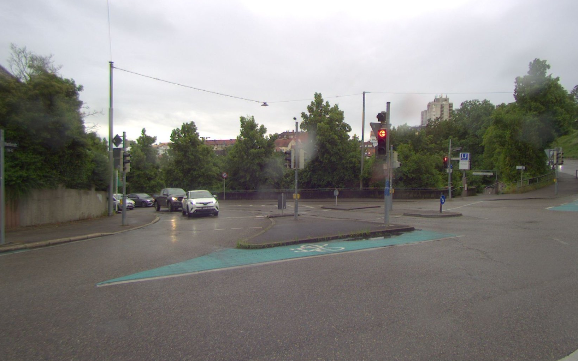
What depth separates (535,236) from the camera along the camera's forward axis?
30.5 ft

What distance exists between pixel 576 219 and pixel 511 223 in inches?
116

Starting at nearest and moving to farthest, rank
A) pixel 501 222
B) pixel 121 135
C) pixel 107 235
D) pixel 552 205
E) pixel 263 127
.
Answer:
pixel 107 235, pixel 501 222, pixel 121 135, pixel 552 205, pixel 263 127

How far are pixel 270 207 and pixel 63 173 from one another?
11.6m

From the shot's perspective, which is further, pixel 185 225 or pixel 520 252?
pixel 185 225

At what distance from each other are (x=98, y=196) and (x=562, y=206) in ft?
79.0

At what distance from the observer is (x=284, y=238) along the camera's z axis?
891 cm

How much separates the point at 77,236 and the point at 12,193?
15.6 feet

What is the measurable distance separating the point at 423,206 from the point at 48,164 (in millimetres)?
18312

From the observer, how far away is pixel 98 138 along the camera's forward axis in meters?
52.6

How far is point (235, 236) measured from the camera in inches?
400

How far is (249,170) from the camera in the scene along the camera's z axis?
131 feet

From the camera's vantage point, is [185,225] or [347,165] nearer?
[185,225]

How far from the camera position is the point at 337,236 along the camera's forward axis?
959 cm

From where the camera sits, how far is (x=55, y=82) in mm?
12685

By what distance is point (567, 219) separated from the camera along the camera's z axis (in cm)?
1283

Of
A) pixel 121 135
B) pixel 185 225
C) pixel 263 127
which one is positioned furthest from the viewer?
pixel 263 127

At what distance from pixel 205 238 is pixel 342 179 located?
83.1 ft

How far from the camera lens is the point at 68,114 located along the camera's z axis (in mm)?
13980

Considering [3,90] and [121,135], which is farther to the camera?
[121,135]

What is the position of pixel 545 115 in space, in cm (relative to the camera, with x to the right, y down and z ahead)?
(2368, -579, 3288)

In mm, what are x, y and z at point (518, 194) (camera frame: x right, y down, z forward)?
(15913, 933, 24697)

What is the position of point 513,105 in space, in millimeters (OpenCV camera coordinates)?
(21860, -7024, 34601)
